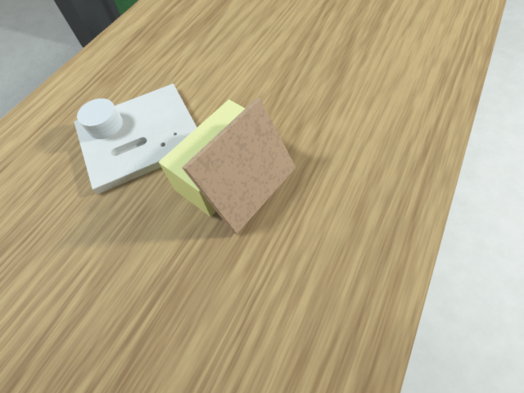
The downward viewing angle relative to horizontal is 60°.
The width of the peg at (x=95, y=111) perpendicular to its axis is 4.5 cm.
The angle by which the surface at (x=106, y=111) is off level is 0°.
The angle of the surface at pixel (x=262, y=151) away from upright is 30°.
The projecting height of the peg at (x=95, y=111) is 2.4 cm.
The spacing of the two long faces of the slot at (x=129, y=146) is 1.3 cm.
